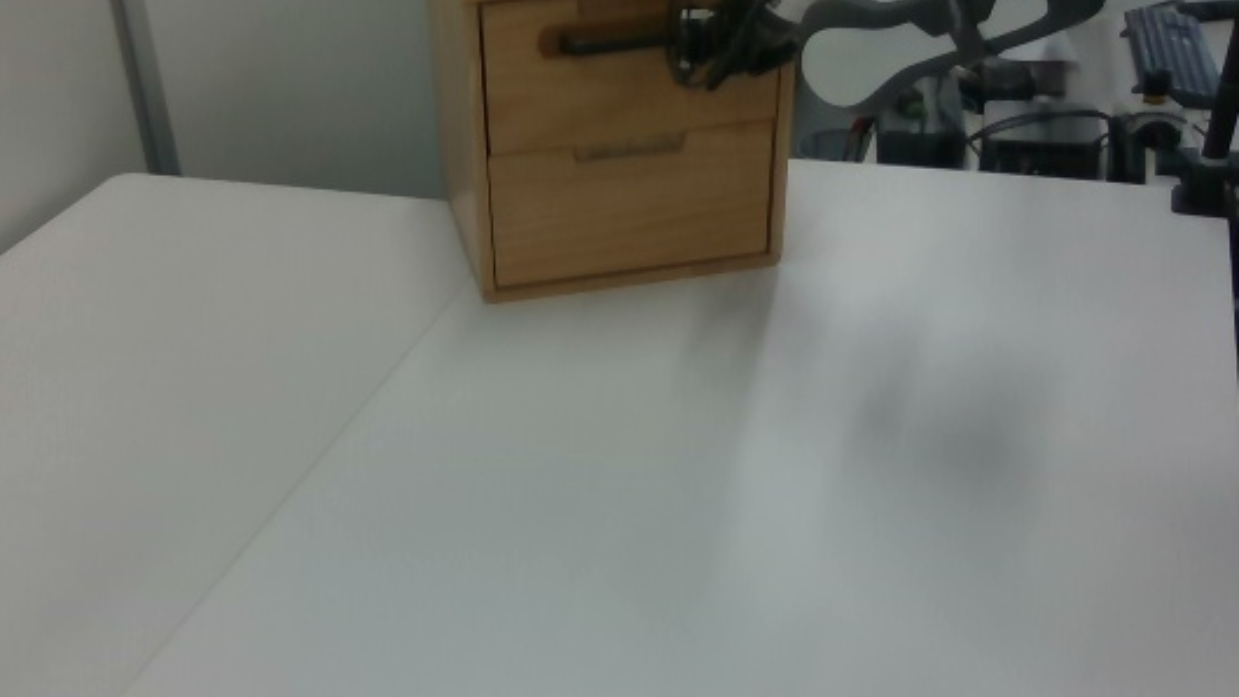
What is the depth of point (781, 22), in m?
1.282
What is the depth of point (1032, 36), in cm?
103.9
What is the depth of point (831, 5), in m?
1.133
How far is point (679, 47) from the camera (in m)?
1.369
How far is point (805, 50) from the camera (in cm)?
115.8
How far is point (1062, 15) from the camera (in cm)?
101.4
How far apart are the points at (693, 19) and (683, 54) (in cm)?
4.8
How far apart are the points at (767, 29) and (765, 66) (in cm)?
11.1
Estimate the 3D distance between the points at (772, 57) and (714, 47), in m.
0.069
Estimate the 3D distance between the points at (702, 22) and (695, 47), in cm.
5.5
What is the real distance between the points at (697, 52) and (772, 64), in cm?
7.7
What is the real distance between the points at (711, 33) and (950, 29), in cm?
32.5
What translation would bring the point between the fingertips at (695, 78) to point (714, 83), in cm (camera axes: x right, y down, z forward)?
1.8, 0.7, -0.7
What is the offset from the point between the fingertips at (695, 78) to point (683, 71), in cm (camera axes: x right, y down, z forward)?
-1.5, 0.1, -2.6
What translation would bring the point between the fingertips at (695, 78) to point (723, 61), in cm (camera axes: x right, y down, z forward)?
2.5, -0.9, -2.2
